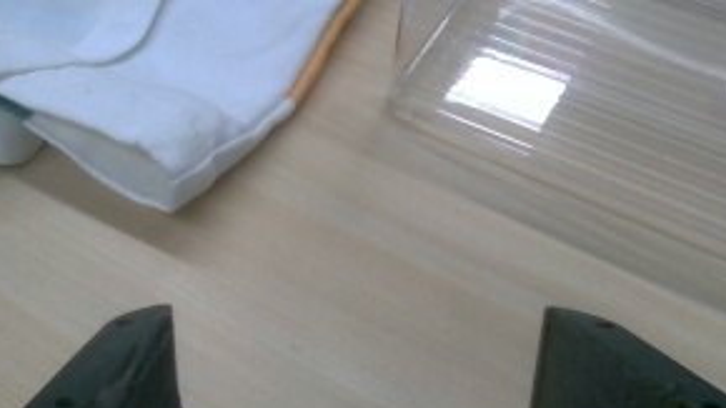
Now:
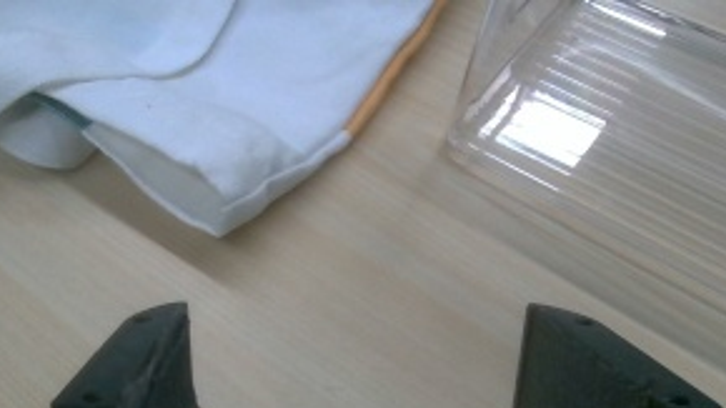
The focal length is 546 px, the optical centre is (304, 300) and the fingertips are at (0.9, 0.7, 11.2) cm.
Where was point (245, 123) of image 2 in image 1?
[187, 99]
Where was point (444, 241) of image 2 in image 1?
[394, 196]
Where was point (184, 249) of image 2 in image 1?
[138, 228]
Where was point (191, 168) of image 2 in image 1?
[135, 147]
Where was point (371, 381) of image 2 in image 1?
[334, 337]
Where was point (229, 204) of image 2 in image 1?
[176, 178]
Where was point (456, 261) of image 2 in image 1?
[409, 214]
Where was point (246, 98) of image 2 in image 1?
[188, 76]
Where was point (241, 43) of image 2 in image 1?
[178, 24]
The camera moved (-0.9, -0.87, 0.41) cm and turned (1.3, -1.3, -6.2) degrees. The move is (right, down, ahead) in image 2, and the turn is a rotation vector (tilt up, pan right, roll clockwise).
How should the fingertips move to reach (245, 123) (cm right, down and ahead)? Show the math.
Match in image 1: (187, 99)
Lens distortion: small
With the camera's turn undone = (187, 99) rotated by (-1.3, 1.3, 6.2) degrees = (222, 103)
Parallax in x = 222 − 245 = -23 px
Pixels from centre = 222 − 304 = -82 px
Depth = (focal length × move right − pixels from centre × move ahead) / parallax = (546 × (-0.9) − (-82) × 0.41) / (-23) = (-491.4 − (-33.62)) / (-23) = -457.78 / (-23) = 19.9 cm
Right of the camera = (x − centre x) × depth / focal length = (245 − 304) × 19.9 / 546 = -2.2 cm
Down from the camera = (y − centre y) × depth / focal length = (123 − 300) × 19.9 / 546 = -6.5 cm
Offset = (right, down, depth) − fingertips = (-2.2, -6.5, 19.9) − (0.9, 0.7, 11.2) = (-3.1, -7.2, 8.7) cm
Between the fingers? no
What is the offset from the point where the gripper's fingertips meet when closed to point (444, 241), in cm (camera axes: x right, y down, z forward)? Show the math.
Match in image 1: (394, 196)
Lens distortion: small
With the camera's turn undone = (394, 196) rotated by (-1.3, 1.3, 6.2) degrees = (416, 219)
Parallax in x = 416 − 444 = -28 px
Pixels from centre = 416 − 304 = 112 px
Depth = (focal length × move right − pixels from centre × move ahead) / parallax = (546 × (-0.9) − 112 × 0.41) / (-28) = (-491.4 − 45.92) / (-28) = -537.32 / (-28) = 19.2 cm
Right of the camera = (x − centre x) × depth / focal length = (444 − 304) × 19.2 / 546 = 4.9 cm
Down from the camera = (y − centre y) × depth / focal length = (241 − 300) × 19.2 / 546 = -2.1 cm
Offset = (right, down, depth) − fingertips = (4.9, -2.1, 19.2) − (0.9, 0.7, 11.2) = (4.0, -2.8, 8.0) cm
Between the fingers? no
